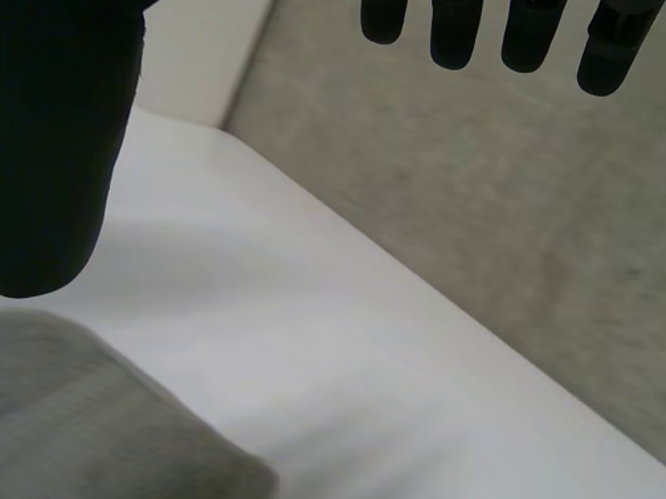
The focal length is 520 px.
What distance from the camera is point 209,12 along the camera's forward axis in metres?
0.78

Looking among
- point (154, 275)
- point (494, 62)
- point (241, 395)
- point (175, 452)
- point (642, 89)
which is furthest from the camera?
point (494, 62)

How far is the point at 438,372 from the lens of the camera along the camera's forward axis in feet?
1.54

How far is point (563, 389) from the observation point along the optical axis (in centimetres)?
58.0

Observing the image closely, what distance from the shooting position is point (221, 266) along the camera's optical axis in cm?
45.8

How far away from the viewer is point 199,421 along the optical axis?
28.3 centimetres

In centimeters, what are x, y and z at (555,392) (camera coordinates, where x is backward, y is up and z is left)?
(-56.4, -15.9, -24.6)

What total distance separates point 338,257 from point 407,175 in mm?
175

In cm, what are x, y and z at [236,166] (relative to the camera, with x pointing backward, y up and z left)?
(-75.6, 12.0, 13.7)

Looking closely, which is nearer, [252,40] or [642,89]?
[642,89]

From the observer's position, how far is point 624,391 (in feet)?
1.81

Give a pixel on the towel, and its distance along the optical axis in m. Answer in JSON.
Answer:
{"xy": [60, 452], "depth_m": 0.229}

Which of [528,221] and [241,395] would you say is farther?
[528,221]

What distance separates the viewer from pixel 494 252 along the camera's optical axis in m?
0.64

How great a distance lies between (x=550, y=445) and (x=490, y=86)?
0.42m

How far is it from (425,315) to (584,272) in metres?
0.19

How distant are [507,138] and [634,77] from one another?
14.9cm

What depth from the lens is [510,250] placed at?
628mm
